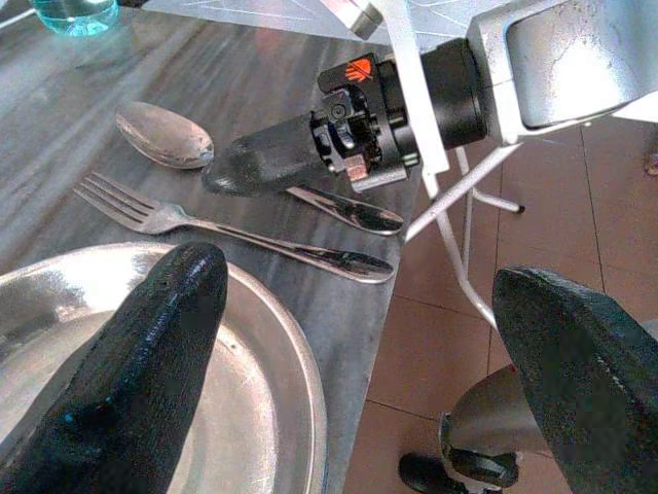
Q1. Which is nearest the camera out of the surface at x=204, y=478 and the surface at x=234, y=259?
A1. surface at x=204, y=478

Q2. Depth check: is the surface at x=295, y=192 in front of the surface at x=433, y=55 from the camera's point of view? Reply YES or NO.
A2. NO

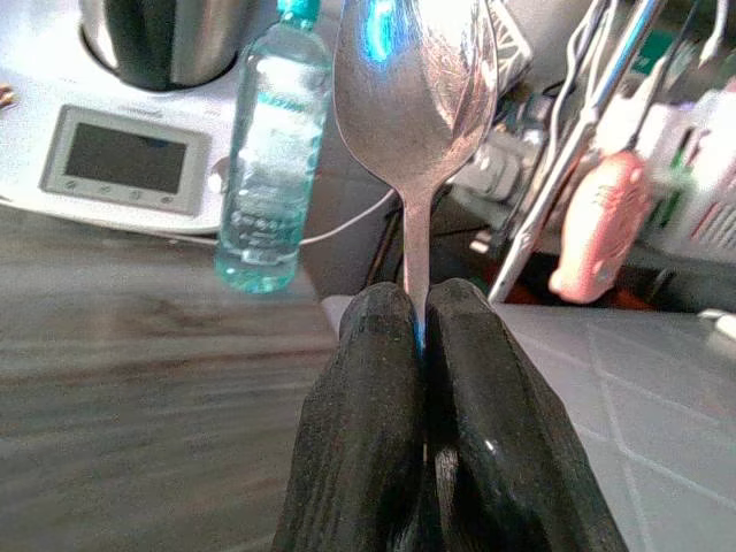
Q3. Which is nearest the camera out of the surface at x=268, y=93 and the surface at x=421, y=138?
A3. surface at x=421, y=138

Q4. Depth check: is the surface at x=81, y=294 in front of the surface at x=547, y=352 from the camera's point of view? Reply YES or NO.
A4. YES

